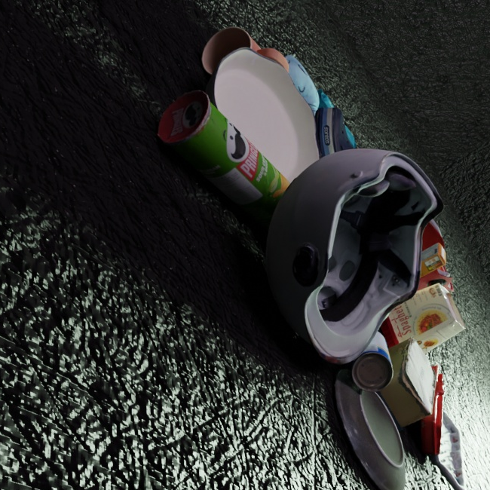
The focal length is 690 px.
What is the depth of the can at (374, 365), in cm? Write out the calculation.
Edges: (376, 331), (376, 391)
True size parallel to the image plane: about 8.1 cm
Size in pixels = 391 - 331 = 60 px
Distance from the camera = focal length * true size / size in pixels = 690 * 8.1 / 60 = 93.2 cm
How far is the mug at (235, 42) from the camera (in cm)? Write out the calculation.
Edges: (201, 62), (285, 58)
True size parallel to the image plane: about 12.8 cm
Size in pixels = sqrt((285 - 201)^2 + (62 - 58)^2) = 84 px
Distance from the camera = focal length * true size / size in pixels = 690 * 12.8 / 84 = 105.1 cm
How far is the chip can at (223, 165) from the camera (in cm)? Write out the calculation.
Edges: (169, 104), (279, 198)
True size parallel to the image plane: about 17.7 cm
Size in pixels = sqrt((279 - 169)^2 + (198 - 104)^2) = 145 px
Distance from the camera = focal length * true size / size in pixels = 690 * 17.7 / 145 = 84.2 cm
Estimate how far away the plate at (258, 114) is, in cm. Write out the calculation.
Edges: (221, 60), (318, 159)
True size parallel to the image plane: about 19.3 cm
Size in pixels = sqrt((318 - 221)^2 + (159 - 60)^2) = 139 px
Distance from the camera = focal length * true size / size in pixels = 690 * 19.3 / 139 = 95.8 cm
